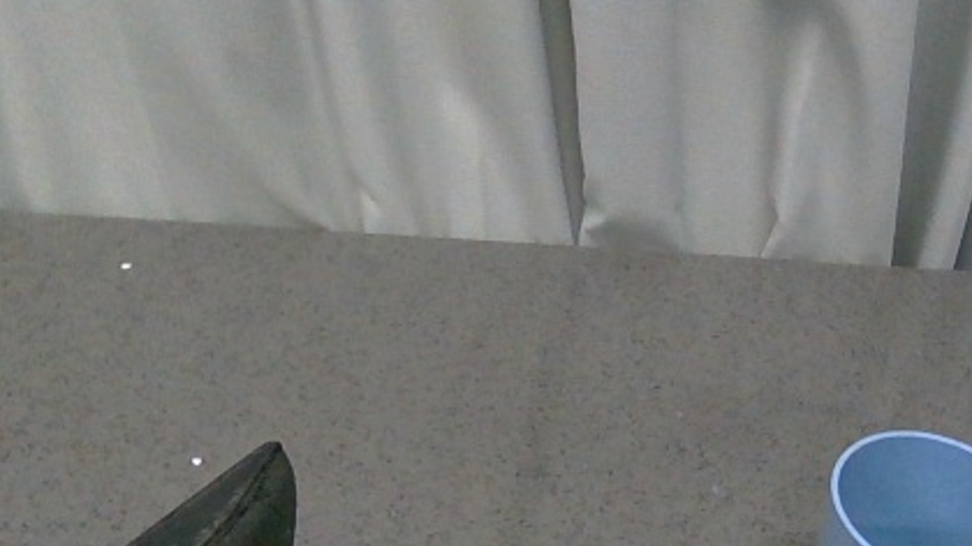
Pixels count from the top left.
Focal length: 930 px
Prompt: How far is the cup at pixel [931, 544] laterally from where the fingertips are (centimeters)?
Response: Right 13.1cm

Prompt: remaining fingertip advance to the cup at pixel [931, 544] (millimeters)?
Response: 201mm

